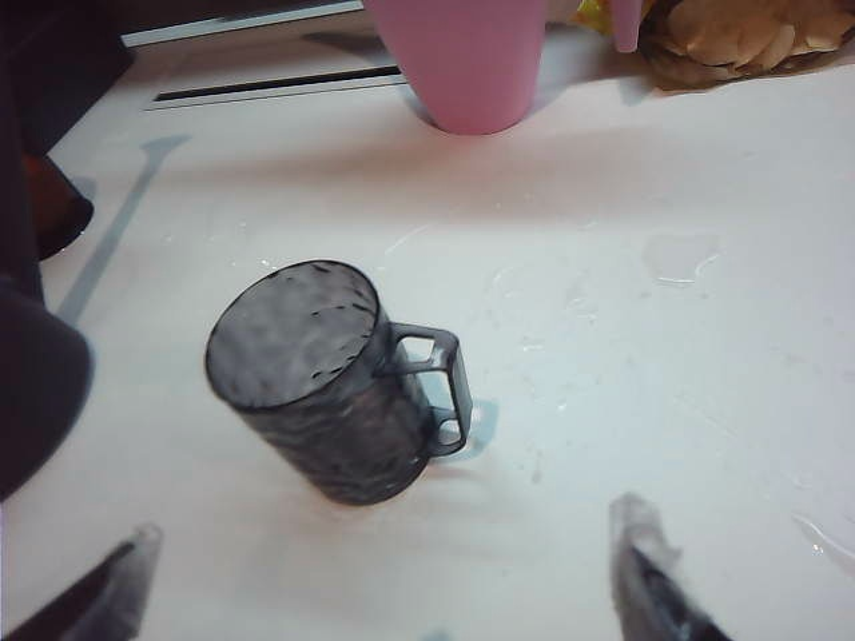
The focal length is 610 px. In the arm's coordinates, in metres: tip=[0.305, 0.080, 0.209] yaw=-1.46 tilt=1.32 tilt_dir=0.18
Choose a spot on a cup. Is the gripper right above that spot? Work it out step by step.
Cup: pixel (319, 389)
Going straight down, the gripper lands: below the image
Gap right in the image ≈ -0.059 m
Gap up in the image ≈ 0.097 m
Image right, in the arm's axes = (cos(yaw), sin(yaw)) = (cos(-1.46), sin(-1.46)) = (0.111, -0.994)
Image up, in the arm's axes = (-sin(yaw), cos(yaw)) = (0.994, 0.111)
Move = gap right × image right + gap up × image up = -0.059 × (0.111, -0.994) + 0.097 × (0.994, 0.111) = (0.090, 0.069) m
Goal = tip + move = (0.305, 0.080) + (0.090, 0.069) = (0.395, 0.149) m
Distance to move = √(0.090² + 0.069²) = 0.113 m
Lined up (within 0.02 m)? 0.113 ≥ 0.02, so no
